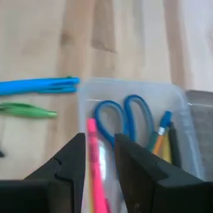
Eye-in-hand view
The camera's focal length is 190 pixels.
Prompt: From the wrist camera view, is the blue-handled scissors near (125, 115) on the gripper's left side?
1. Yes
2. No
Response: 2

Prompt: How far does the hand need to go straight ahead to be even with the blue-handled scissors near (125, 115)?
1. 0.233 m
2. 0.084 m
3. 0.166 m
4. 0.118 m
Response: 4

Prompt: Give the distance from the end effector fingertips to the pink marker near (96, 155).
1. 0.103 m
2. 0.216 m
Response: 1

